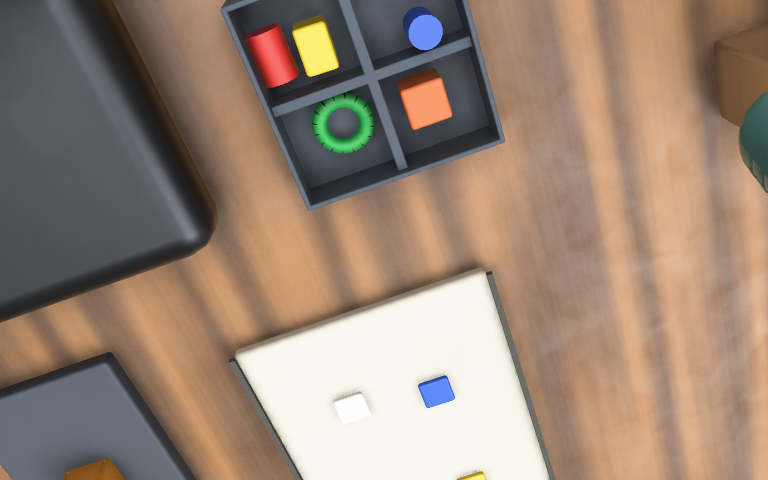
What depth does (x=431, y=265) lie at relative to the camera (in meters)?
0.463

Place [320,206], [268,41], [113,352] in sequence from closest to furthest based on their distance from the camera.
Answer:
[268,41]
[320,206]
[113,352]

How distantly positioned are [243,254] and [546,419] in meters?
0.265

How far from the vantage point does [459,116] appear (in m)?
0.413

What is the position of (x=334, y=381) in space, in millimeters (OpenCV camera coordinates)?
(-34, 98, 485)

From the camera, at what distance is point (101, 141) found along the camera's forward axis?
353 mm

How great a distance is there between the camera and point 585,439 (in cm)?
54.9

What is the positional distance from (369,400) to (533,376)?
123 millimetres

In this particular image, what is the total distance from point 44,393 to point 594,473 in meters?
0.419

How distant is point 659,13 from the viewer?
0.400m

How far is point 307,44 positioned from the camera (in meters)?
0.364

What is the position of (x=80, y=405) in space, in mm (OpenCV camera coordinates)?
(-204, 111, 470)

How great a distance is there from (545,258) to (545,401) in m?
0.125

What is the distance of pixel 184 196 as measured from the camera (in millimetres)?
378

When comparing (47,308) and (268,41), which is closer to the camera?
(268,41)

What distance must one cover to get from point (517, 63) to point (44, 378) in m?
0.366

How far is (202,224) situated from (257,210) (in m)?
0.051

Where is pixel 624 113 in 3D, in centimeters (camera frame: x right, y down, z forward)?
(14.7, -7.7, 42.6)

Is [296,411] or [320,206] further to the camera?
[296,411]

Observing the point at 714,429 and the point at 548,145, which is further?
the point at 714,429

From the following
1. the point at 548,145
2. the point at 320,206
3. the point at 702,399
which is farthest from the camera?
the point at 702,399

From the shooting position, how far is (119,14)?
35.5 cm

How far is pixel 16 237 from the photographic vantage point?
1.223ft
